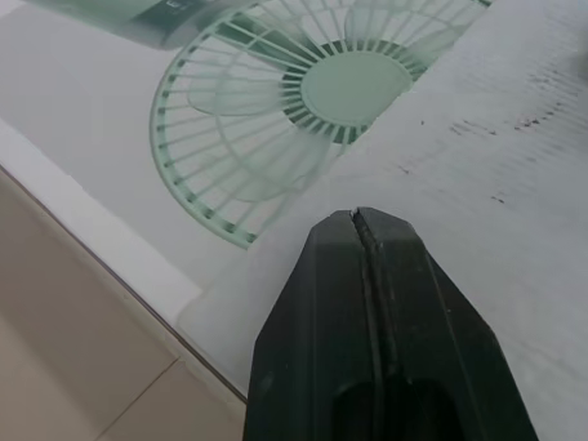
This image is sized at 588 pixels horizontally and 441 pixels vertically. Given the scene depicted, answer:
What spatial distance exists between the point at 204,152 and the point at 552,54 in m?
0.10

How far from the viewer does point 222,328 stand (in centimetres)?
10.1

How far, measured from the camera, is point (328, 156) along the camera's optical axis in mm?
126

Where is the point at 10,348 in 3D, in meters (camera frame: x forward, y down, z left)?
(0.218, 0.052, 0.115)

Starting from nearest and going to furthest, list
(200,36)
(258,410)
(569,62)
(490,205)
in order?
(258,410) → (490,205) → (569,62) → (200,36)

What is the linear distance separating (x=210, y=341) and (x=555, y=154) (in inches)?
3.43

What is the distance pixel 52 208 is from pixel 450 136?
3.87 inches

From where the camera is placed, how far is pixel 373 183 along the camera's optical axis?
0.12m

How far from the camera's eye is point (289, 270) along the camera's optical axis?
103 millimetres

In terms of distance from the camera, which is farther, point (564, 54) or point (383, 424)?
point (564, 54)

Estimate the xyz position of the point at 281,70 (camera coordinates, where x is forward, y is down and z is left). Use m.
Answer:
(0.146, -0.043, 0.003)

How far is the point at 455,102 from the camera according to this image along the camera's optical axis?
12.7cm

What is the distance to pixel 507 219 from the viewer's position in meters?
0.11

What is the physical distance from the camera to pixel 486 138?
12.0cm

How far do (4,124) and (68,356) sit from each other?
0.328 feet

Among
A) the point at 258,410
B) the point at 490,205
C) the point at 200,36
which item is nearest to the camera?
the point at 258,410

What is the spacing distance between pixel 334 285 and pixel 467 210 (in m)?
0.05

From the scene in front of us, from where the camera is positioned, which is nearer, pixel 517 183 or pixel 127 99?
pixel 517 183

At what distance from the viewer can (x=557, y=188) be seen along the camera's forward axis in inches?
4.29

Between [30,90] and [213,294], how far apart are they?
9.7 centimetres

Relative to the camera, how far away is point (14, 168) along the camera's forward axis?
0.14 metres

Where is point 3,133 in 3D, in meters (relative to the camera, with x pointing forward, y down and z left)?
(0.146, -0.024, 0.080)

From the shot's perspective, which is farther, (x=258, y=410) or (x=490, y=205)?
(x=490, y=205)
